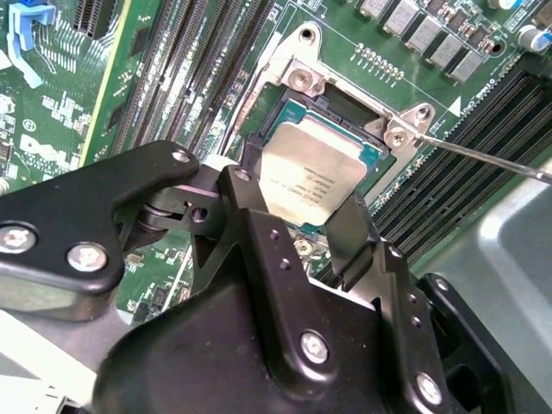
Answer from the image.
**Question:** Tell me the distance from the camera to the point at [47, 231].
**Answer:** 0.062 m

**Question:** How far is it from the point at [118, 101] over to the point at [359, 188]?
**Answer:** 0.106 m

**Question:** camera to the point at [118, 101] distance pls
**Answer:** 0.121 m

